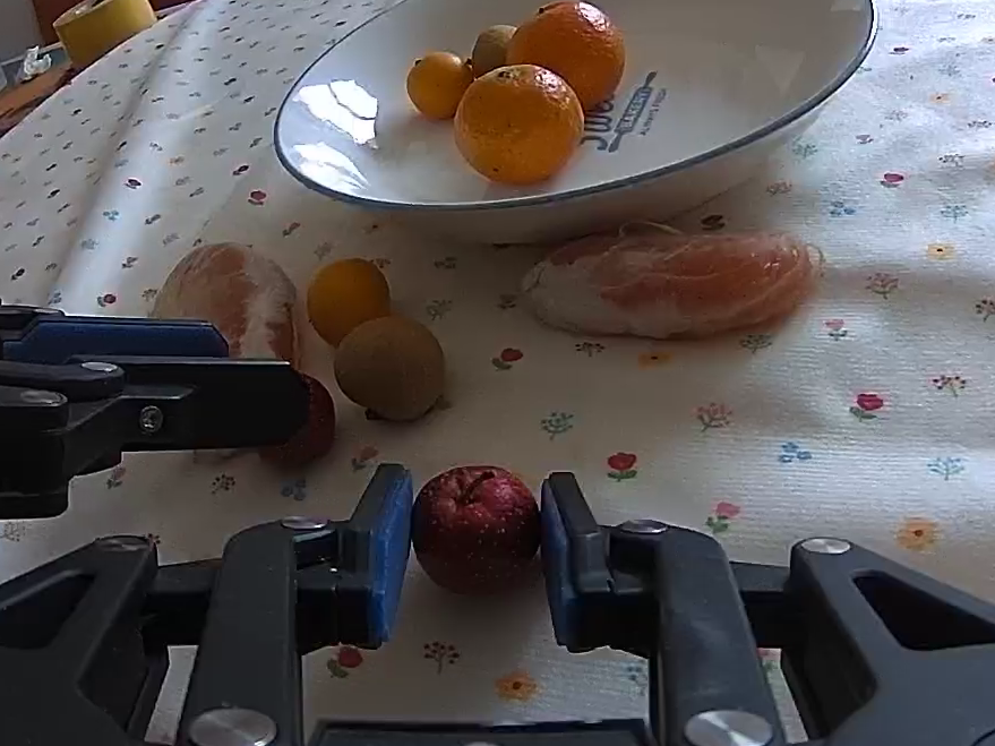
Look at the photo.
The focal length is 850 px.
- the kiwi at (391, 361) aperture needed: 2.8cm.
- nearest pick (the yellow tape roll, the kiwi at (391, 361)): The kiwi.
- the yellow tape roll at (114, 15) distance from the white bowl at (743, 29): 49.7cm.
- measured depth of the white bowl: 29.4cm.
- distance camera to the small red fruit at (472, 515): 12.8cm.
